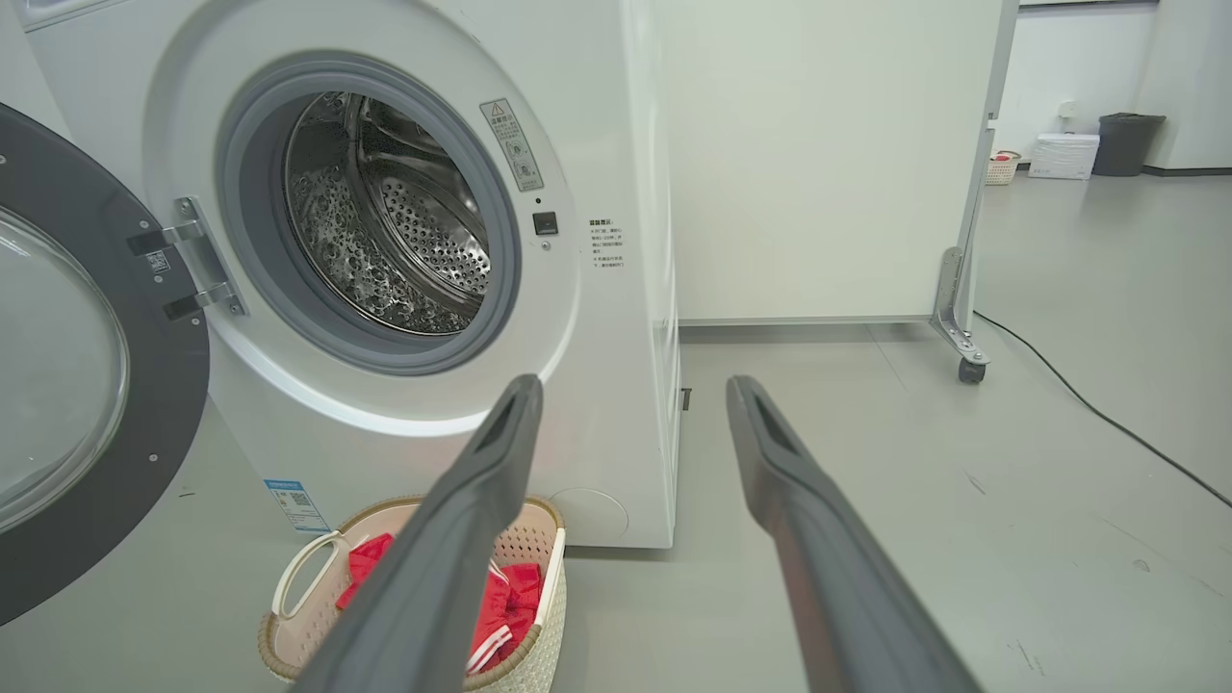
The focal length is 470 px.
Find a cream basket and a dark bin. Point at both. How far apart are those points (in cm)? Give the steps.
Cream basket: pixel (289, 655), depth ≈ 42.6 cm
Dark bin: pixel (1122, 144), depth ≈ 209.6 cm
Offset in the image plane ≈ 301.6 cm
Depth offset = 209.6 - 42.6 = 167.0 cm
Distance = sqrt(offset in the image plane^2 + depth offset^2) = sqrt(301.6^2 + 167.0^2) = 344.7 cm
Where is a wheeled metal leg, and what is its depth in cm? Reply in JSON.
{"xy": [962, 326], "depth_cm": 102.7}
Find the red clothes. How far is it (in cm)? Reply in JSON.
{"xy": [500, 603], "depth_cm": 51.0}
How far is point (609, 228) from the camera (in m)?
0.414
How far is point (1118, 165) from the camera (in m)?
2.142
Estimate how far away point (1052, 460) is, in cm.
71.9
